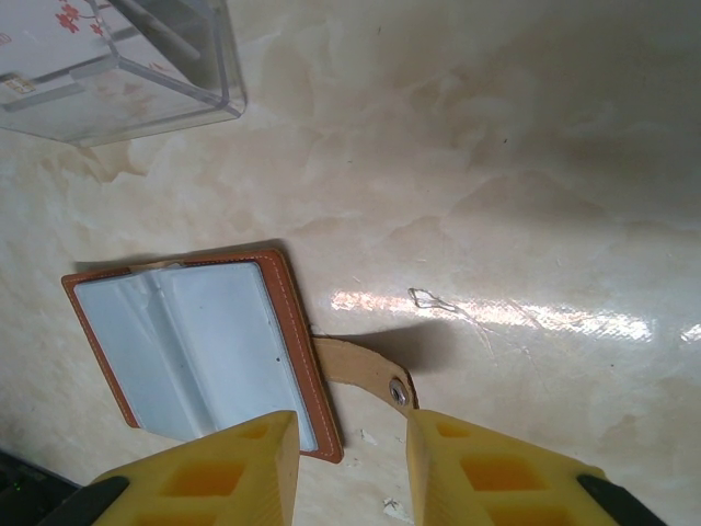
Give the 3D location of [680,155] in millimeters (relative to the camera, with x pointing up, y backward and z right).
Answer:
(28, -105, 82)

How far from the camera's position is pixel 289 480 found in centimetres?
8.3

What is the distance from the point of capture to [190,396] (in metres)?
0.22

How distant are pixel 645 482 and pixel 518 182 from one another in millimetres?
109

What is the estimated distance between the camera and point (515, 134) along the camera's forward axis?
12.0cm

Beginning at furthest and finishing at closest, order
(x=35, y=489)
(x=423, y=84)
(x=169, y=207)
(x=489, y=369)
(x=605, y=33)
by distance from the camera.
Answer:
(x=35, y=489) → (x=169, y=207) → (x=489, y=369) → (x=423, y=84) → (x=605, y=33)

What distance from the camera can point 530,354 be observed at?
0.14m

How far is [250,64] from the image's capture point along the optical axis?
0.15 meters

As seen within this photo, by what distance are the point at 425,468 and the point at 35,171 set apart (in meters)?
0.26

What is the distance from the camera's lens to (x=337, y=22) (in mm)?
130

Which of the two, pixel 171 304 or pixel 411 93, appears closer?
pixel 411 93

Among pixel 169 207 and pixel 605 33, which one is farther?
pixel 169 207

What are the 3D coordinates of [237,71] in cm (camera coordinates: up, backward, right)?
(6.9, -15.1, -4.0)

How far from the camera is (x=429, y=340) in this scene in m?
0.16

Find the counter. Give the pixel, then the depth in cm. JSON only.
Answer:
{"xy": [526, 164], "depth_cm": 12.2}

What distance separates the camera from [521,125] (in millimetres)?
118

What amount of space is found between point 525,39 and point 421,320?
9.3 centimetres

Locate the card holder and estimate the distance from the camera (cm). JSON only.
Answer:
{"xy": [197, 351], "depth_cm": 20.8}
